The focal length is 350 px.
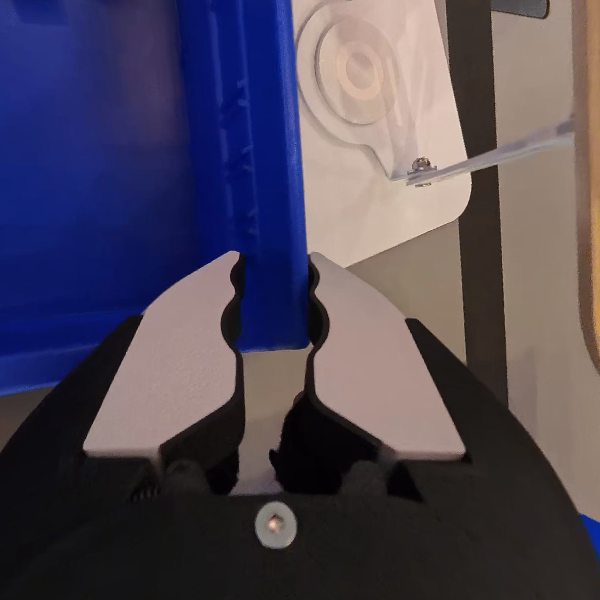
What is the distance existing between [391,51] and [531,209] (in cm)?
18.9

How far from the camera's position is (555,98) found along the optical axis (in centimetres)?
31.8

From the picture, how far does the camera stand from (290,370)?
9.09 inches

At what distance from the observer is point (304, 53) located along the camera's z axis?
201 millimetres

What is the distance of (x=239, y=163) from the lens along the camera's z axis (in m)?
0.137

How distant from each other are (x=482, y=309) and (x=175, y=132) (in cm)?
26.8

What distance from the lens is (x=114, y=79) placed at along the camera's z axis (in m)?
0.165

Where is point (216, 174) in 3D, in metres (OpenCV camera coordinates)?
(-0.040, -0.059, 0.157)

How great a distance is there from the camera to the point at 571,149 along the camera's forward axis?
0.334 meters

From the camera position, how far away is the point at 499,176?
0.976 feet

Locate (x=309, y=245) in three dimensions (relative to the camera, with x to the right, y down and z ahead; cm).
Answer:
(0.5, -3.6, 22.3)

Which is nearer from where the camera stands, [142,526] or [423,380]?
[142,526]

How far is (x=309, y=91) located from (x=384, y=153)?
0.211 feet

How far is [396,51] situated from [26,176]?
23.3 cm

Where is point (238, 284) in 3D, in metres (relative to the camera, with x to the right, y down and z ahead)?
(-0.022, -0.006, 0.121)

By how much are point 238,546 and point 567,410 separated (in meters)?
0.428

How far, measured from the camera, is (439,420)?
72mm

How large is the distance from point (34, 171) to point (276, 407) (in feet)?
0.609

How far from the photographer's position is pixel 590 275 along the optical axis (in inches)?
3.73
